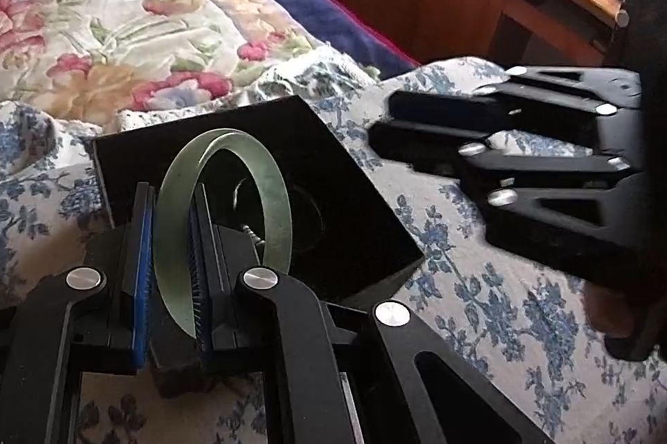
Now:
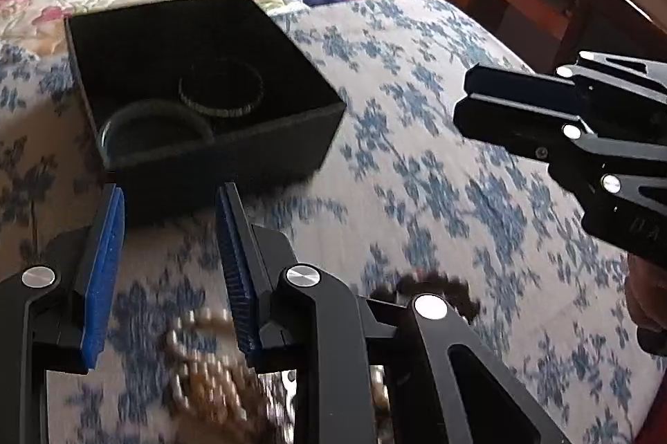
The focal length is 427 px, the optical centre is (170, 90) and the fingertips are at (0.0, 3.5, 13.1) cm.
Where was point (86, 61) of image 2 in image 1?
[112, 181]
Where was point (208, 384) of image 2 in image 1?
out of view
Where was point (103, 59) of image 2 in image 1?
[133, 176]
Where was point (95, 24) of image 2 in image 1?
[128, 143]
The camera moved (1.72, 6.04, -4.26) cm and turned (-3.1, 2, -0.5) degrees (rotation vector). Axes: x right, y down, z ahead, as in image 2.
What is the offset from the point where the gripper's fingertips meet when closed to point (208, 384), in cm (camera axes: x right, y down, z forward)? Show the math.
Same point in image 1: out of view, so can't triangulate
Estimated depth ≈ 14.8 cm
Right of the camera ≈ 1.6 cm
Down from the camera ≈ 12.4 cm
From the fingertips = (right, down, depth) − fingertips = (1.6, 12.4, 14.8) − (0.0, 3.5, 13.1) = (1.6, 8.9, 1.7) cm
Between the fingers? no
